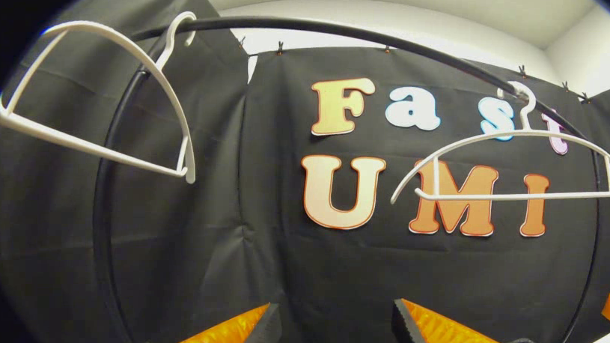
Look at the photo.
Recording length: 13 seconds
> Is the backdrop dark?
Yes, the backdrop is dark.
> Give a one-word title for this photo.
Hangers
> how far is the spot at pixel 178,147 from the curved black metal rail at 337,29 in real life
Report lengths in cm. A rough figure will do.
65 centimeters
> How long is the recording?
The recording is 13 seconds long.
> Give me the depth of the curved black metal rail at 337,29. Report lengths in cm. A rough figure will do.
23 centimeters
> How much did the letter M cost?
I can't tell the letter's cost from the photo.
